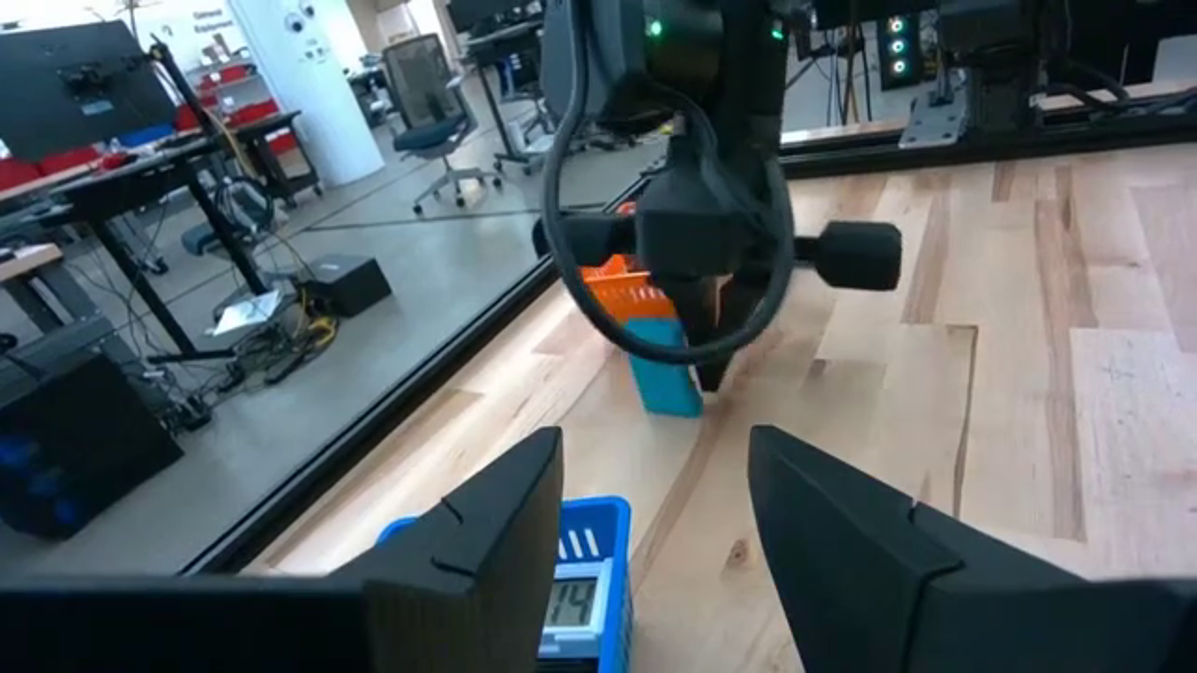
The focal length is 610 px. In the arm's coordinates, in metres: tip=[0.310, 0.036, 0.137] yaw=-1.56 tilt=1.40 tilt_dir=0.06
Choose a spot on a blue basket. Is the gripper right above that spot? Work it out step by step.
Blue basket: at (595, 516)
Going straight down, the gripper lands: below the picture
Error right in the picture ≈ -0.043 m
Error up in the picture ≈ 0.092 m
Picture right, in the arm's axes = (cos(yaw), sin(yaw)) = (cos(-1.56), sin(-1.56)) = (0.011, -1.000)
Picture up, in the arm's axes = (-sin(yaw), cos(yaw)) = (1.000, 0.011)
Move = error right × picture right + error up × picture up = -0.043 × (0.011, -1.000) + 0.092 × (1.000, 0.011) = (0.092, 0.044) m
Goal = tip + move = (0.310, 0.036) + (0.092, 0.044) = (0.402, 0.080) m
Length of the move = √(0.092² + 0.044²) = 0.102 m
Lined up (within 0.02 m)? 0.102 ≥ 0.02, so no
